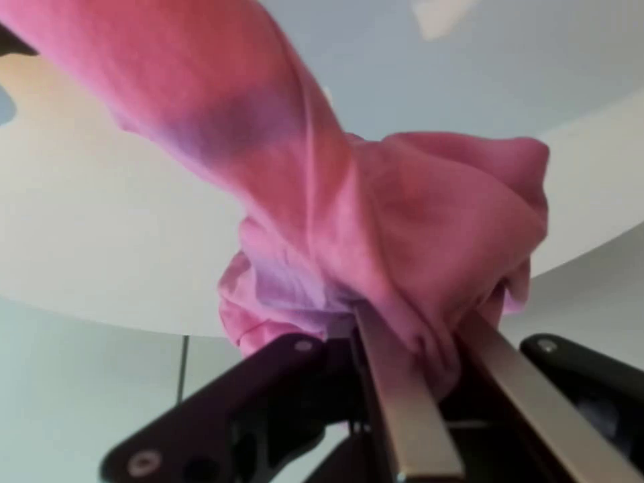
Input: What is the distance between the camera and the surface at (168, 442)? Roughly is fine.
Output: Approximately 0.08 m.
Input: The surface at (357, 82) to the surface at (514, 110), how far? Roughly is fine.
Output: Close to 0.13 m.
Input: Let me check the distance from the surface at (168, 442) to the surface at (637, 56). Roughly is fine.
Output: Best guess: 0.42 m.
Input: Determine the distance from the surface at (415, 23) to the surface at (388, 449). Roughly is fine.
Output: Best guess: 0.32 m.
